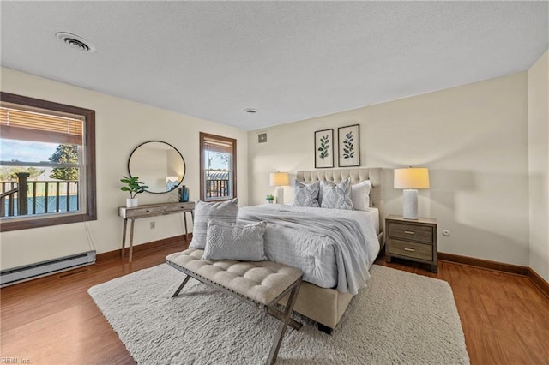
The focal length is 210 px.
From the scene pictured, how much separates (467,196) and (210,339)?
11.5 ft

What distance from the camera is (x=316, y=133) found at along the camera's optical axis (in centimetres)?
423

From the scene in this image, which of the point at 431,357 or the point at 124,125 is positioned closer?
the point at 431,357

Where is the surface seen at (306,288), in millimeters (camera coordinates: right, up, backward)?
(259, -854, -1690)

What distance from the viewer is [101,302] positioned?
2.05 metres

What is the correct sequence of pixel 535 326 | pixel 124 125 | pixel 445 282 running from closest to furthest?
pixel 535 326 → pixel 445 282 → pixel 124 125

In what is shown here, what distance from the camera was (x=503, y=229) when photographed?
104 inches

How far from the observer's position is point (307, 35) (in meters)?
1.85

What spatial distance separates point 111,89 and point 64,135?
0.89 m

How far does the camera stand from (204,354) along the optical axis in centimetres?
144

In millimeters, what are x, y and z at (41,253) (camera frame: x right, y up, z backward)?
(-2930, -890, -2637)

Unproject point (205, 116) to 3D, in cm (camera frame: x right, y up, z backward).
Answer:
(-139, 134, -423)

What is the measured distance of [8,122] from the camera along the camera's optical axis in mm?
2506

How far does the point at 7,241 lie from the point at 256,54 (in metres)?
3.55

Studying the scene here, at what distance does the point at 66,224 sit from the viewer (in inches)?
112

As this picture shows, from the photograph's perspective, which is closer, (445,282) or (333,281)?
(333,281)

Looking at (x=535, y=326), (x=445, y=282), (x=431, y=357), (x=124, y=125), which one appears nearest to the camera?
(x=431, y=357)

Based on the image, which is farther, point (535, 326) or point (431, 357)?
point (535, 326)

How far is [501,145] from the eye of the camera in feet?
8.66

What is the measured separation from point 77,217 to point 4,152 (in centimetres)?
104

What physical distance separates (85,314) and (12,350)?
43cm

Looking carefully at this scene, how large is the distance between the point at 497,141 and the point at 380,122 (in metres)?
1.44

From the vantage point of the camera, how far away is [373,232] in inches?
106
